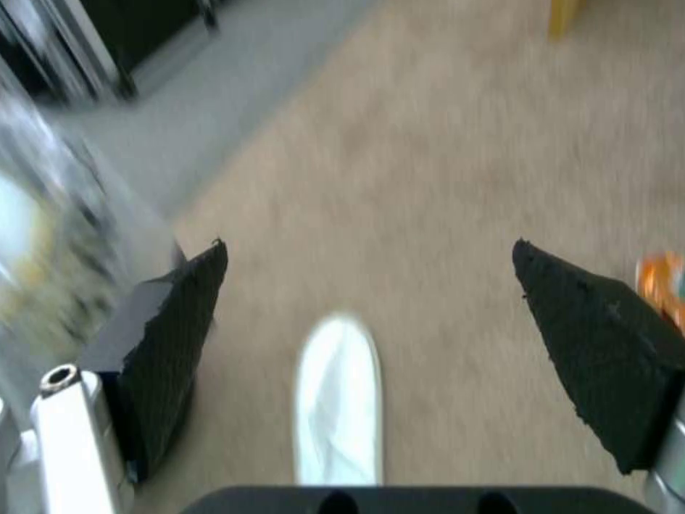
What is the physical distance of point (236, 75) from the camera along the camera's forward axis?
1150 millimetres

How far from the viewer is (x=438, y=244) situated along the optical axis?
48.6 cm

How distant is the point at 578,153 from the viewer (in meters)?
0.493

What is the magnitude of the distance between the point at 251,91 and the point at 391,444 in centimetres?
91.1

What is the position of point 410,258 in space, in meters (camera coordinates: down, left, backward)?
(0.001, -0.096, -0.489)

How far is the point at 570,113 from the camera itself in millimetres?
542

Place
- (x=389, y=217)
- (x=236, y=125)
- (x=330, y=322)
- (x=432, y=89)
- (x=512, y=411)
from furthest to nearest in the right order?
(x=236, y=125)
(x=432, y=89)
(x=389, y=217)
(x=330, y=322)
(x=512, y=411)

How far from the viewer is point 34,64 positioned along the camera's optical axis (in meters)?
1.336

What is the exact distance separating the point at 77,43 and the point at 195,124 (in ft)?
1.758

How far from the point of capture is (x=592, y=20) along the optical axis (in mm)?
657

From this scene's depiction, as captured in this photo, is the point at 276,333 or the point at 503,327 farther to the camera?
the point at 276,333

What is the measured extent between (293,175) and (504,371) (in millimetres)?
479

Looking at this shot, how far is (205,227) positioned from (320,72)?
0.452 m

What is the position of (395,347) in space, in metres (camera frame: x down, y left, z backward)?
(0.082, -0.064, -0.422)

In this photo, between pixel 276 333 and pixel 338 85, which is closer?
pixel 276 333

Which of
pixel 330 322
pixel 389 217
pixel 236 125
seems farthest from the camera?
pixel 236 125

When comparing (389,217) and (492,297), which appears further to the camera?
(389,217)

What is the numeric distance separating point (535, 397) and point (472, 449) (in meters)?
0.074

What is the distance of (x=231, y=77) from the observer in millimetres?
1156

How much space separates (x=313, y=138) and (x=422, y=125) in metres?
0.236

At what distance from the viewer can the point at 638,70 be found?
544 mm

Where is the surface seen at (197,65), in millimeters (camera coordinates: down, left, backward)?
(-559, 564, -1348)

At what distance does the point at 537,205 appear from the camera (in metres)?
0.467
